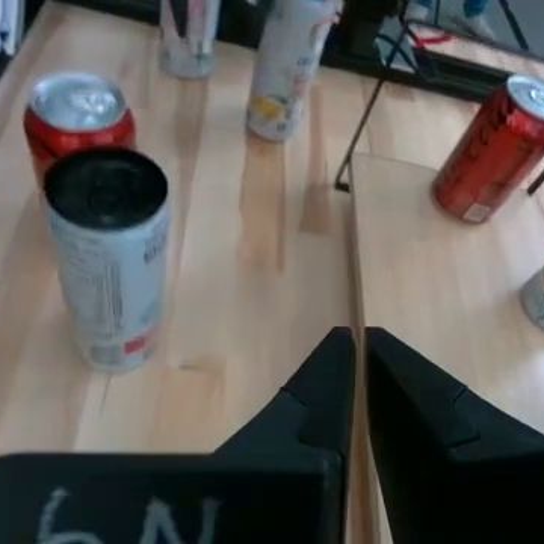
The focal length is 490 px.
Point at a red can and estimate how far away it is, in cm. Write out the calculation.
Position in the image: (513, 133)
Endpoints: (471, 124), (527, 173)
Size in the image = sqrt((527 - 471)^2 + (173 - 124)^2) = 74 px
Physical size ≈ 6.0 cm
Distance from the camera = focal length * physical size / size in the image = 490 * 6.0 / 74 = 39.7 cm
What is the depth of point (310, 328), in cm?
39.7
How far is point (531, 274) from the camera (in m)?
0.444
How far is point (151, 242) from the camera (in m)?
0.237
